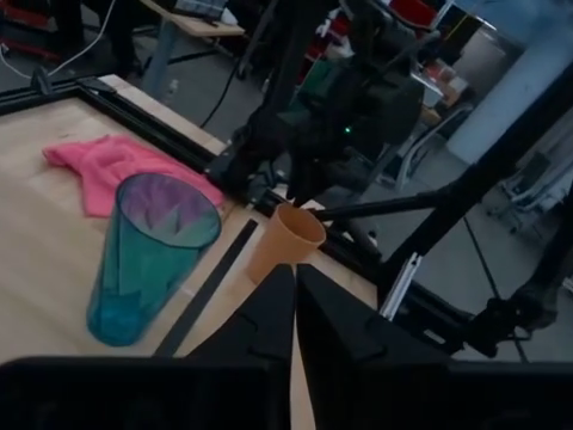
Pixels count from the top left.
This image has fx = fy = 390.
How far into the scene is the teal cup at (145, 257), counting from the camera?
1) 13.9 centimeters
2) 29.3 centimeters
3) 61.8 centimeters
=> 2) 29.3 centimeters
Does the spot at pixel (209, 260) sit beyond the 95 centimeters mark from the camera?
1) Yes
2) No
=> 2) No
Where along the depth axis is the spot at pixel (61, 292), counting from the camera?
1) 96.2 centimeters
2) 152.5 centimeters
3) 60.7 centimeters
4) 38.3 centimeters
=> 4) 38.3 centimeters
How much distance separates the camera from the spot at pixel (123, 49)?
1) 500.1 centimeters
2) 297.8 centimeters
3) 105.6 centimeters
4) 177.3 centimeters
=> 2) 297.8 centimeters
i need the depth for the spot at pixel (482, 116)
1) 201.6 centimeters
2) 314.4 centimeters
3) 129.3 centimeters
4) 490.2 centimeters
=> 4) 490.2 centimeters
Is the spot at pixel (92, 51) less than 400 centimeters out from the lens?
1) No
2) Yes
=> 2) Yes
